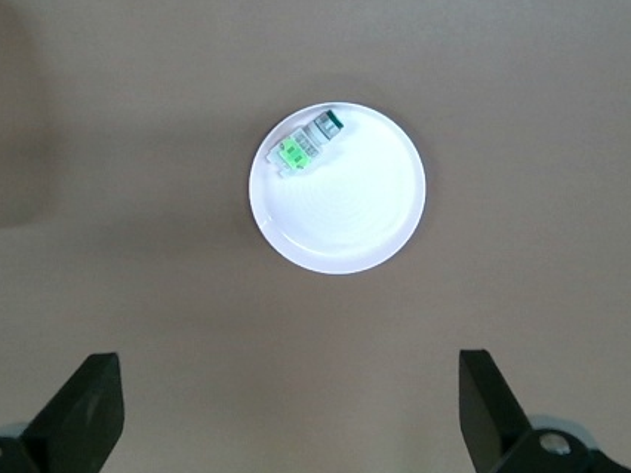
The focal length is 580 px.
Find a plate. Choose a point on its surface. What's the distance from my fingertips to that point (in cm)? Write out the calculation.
Where the fingertips would meet: pixel (289, 362), depth ≈ 16.4 cm
Plate: pixel (342, 217), depth ≈ 62.0 cm
Forward = object depth − fingertip depth = 62.0 − 16.4 = 45.6 cm
Right of the fingertips ≈ 2.7 cm
Down from the fingertips ≈ 0.9 cm
Distance = √(forward² + right² + down²) = √(45.6² + 2.7² + 0.9²) = 45.7 cm
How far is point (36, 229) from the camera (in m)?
0.636
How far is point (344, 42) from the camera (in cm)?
59.1
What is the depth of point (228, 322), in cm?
65.0
